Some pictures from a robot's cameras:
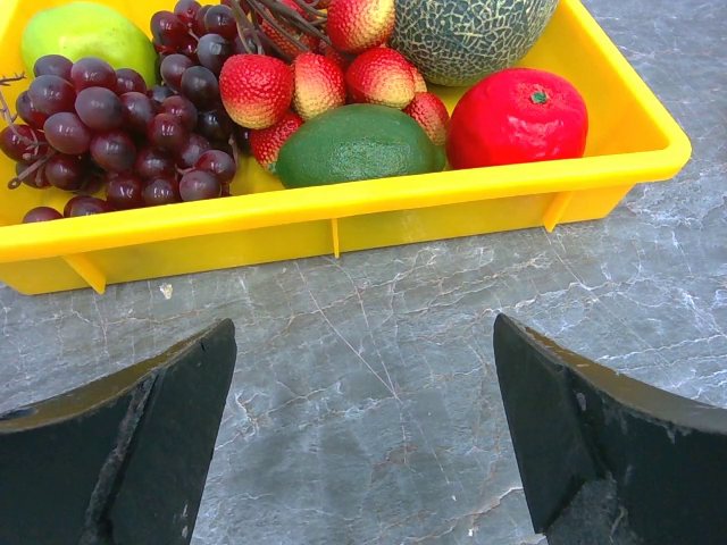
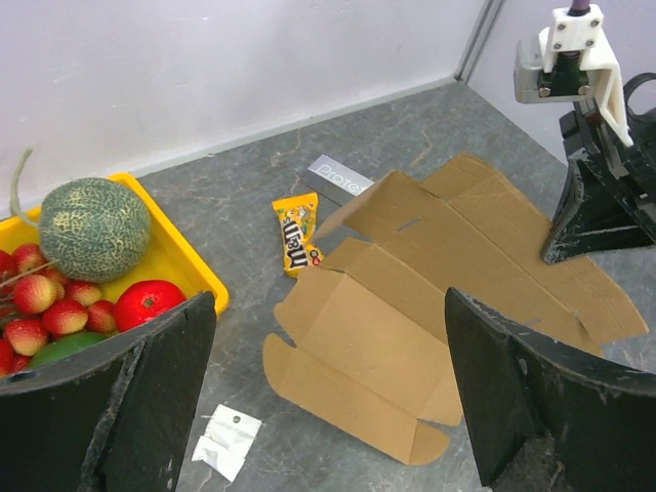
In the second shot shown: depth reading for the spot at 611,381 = 6.3 cm
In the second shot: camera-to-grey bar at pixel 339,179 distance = 60.6 cm
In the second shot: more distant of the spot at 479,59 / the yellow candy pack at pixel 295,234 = the spot at 479,59
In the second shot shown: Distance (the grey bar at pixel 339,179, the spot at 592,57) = 42.3 cm
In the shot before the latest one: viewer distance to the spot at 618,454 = 7.4 cm
